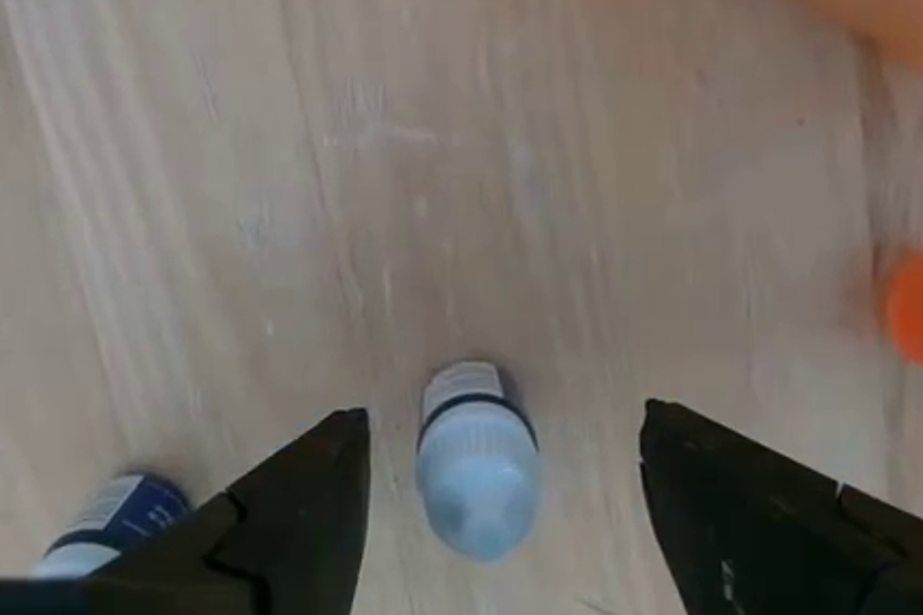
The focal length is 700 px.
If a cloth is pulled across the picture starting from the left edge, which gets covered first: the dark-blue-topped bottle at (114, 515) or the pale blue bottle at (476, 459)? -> the dark-blue-topped bottle
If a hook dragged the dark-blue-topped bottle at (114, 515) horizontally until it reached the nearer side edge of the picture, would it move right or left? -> left
